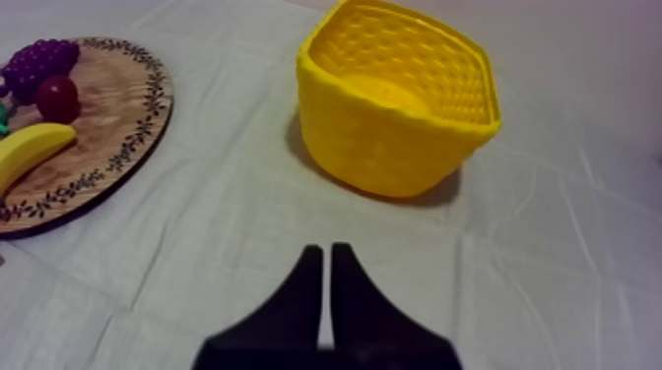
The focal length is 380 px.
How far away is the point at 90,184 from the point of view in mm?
271

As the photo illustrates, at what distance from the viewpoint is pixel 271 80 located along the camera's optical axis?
0.433m

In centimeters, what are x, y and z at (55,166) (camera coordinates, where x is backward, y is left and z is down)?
(-28.0, 26.3, -1.8)

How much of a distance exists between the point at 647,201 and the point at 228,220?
0.639 metres

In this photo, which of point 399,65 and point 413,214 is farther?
point 399,65

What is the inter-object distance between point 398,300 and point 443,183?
0.149 metres

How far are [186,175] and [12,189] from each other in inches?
6.80

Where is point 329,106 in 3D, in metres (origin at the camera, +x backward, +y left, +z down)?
(-0.285, 0.009, -0.060)

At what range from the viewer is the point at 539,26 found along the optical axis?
54.5cm

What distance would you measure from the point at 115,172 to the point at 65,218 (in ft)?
0.198

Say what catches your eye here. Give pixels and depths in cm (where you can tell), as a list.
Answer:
- basket (399, 97)
- banana (31, 149): 25.8 cm
- board (118, 128): 32.2 cm

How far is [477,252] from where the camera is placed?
33.9 centimetres

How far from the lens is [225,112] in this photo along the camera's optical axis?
1.247 feet

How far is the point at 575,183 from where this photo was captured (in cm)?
45.9

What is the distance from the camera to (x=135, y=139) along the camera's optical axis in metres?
0.314

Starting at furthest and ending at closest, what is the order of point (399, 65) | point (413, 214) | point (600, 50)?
point (600, 50), point (399, 65), point (413, 214)

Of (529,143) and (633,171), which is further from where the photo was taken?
(633,171)

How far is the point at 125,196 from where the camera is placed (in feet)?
0.939
